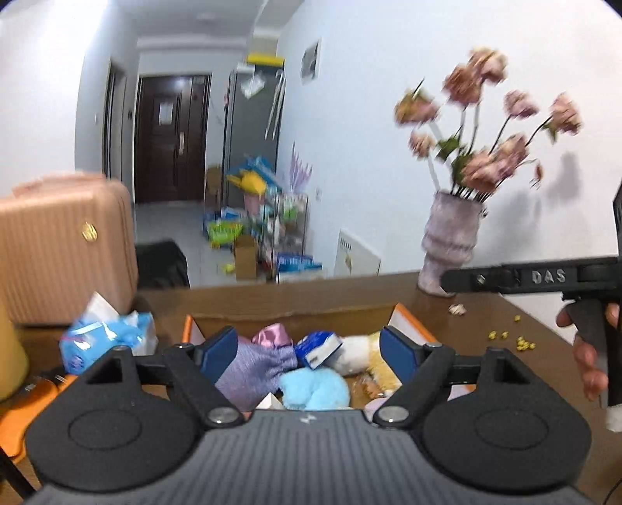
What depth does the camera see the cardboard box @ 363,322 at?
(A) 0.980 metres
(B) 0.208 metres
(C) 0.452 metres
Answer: C
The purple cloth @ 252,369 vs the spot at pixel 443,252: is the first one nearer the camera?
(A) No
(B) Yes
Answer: B
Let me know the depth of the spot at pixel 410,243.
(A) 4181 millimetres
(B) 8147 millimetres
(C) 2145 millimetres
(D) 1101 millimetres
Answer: D
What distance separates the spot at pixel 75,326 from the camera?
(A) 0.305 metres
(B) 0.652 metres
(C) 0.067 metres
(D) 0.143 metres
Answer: A
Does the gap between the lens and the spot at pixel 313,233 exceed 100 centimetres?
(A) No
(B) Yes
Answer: B
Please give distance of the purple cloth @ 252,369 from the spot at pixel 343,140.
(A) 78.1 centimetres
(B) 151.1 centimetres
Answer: B
